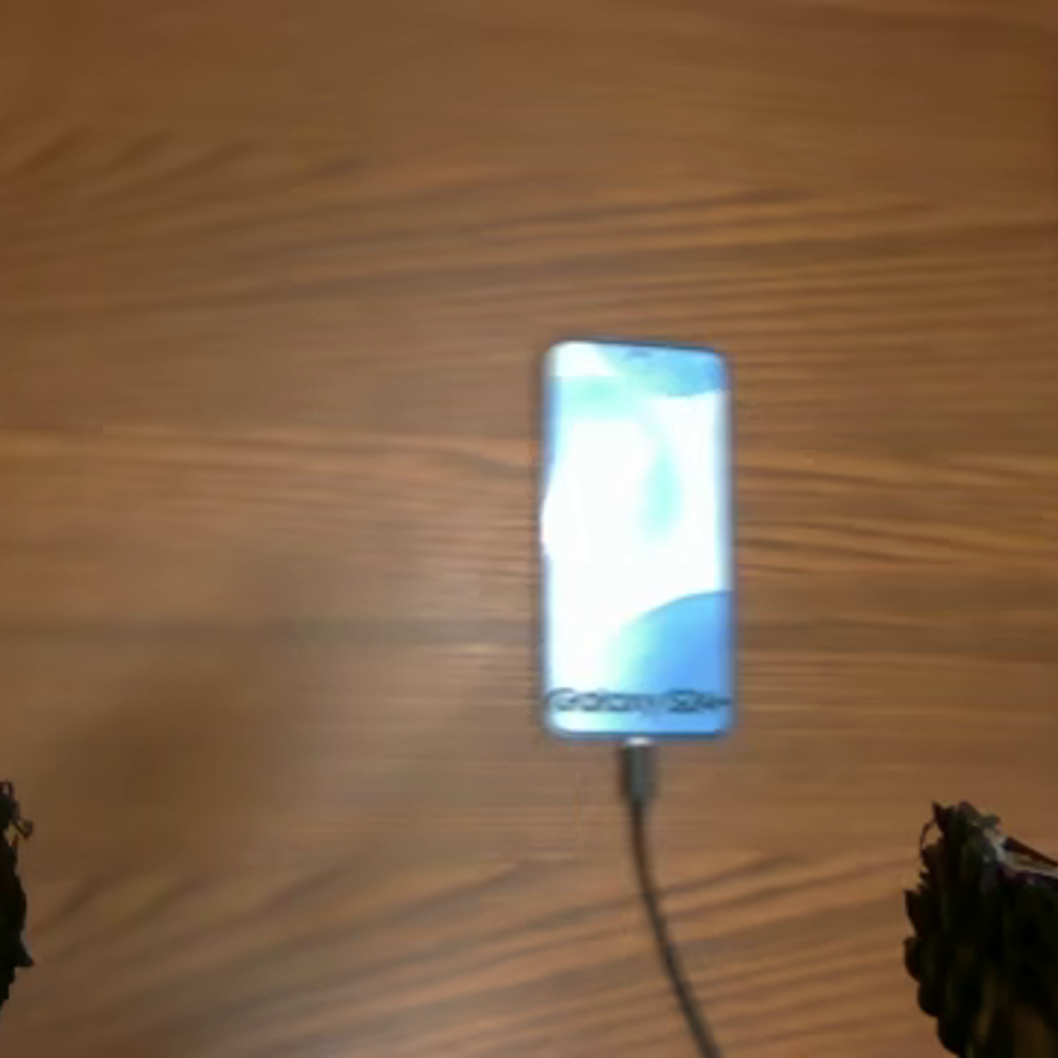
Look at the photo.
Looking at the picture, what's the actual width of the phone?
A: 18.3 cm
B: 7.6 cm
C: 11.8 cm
B: 7.6 cm

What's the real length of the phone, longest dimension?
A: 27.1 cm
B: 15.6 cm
B: 15.6 cm

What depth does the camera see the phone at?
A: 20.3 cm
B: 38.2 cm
B: 38.2 cm

